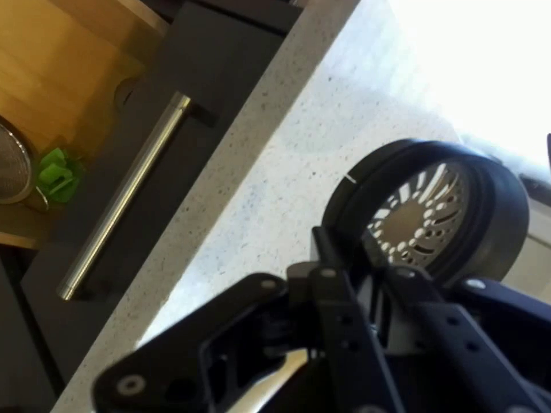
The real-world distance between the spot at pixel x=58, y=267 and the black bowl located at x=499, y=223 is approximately 35.4 cm.
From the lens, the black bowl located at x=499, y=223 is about 19.5 cm away.
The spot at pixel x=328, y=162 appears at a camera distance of 30.2 cm.
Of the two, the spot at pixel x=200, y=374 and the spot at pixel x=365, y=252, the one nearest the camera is the spot at pixel x=200, y=374.
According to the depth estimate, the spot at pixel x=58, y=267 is 37.8 cm from the camera.
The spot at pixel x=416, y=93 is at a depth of 33.0 cm.
